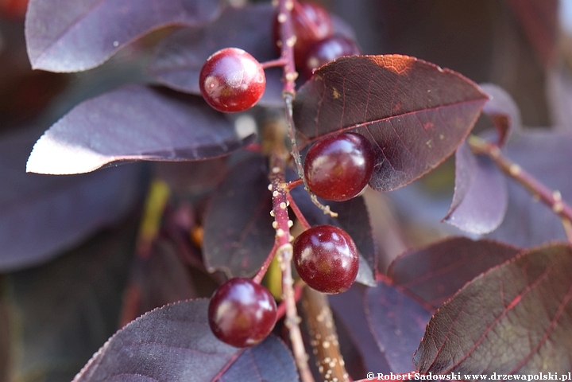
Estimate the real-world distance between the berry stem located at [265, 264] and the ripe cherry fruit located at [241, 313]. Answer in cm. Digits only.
0.7

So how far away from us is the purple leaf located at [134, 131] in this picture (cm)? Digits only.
11.4

